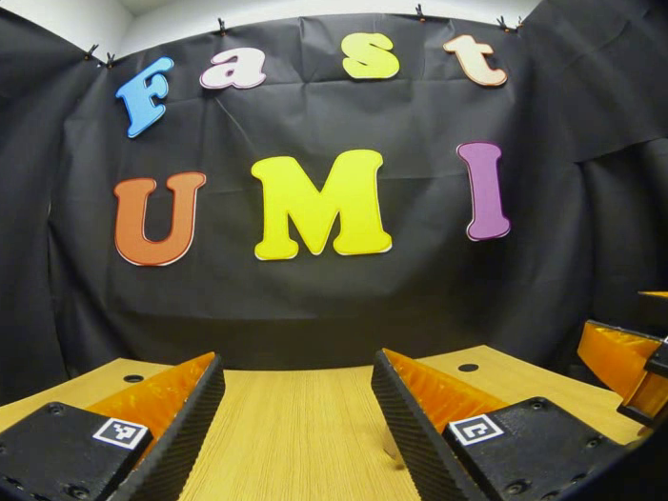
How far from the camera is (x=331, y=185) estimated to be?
19.99 inches

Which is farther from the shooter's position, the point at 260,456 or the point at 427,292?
the point at 427,292

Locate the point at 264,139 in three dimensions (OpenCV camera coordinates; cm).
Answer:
(-12.5, -23.3, 51.7)

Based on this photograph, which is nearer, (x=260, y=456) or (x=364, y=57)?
(x=260, y=456)

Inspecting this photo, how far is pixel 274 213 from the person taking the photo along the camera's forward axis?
1.664 feet

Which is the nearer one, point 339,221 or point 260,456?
point 260,456

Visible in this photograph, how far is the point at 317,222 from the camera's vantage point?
1.660ft

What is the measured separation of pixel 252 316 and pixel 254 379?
127mm

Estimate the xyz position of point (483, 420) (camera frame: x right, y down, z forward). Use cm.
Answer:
(5.4, 6.8, 8.2)

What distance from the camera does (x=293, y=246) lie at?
19.89 inches

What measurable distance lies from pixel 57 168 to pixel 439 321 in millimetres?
933

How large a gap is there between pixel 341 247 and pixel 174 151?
40.7cm

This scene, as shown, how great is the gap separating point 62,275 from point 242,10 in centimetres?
98.4

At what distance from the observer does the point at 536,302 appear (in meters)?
0.518

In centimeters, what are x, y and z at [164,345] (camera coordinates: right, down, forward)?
(-33.1, 22.2, 51.3)

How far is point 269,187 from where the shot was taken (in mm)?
509

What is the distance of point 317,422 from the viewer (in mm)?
333

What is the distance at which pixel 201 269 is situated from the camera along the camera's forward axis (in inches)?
20.41

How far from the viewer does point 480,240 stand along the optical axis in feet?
1.692

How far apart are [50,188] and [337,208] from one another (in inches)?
27.12

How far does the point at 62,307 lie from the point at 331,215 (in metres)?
0.667
